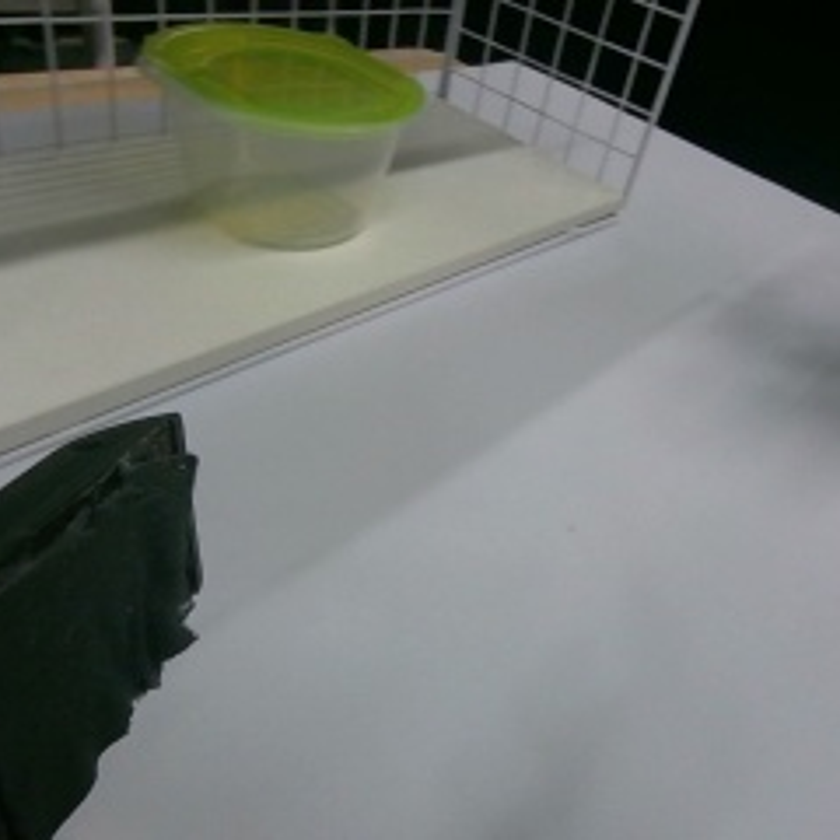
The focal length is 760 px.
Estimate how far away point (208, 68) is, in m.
0.311
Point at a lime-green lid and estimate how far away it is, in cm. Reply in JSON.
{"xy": [281, 71], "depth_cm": 32.8}
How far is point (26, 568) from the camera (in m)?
0.061
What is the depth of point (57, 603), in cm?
6.5
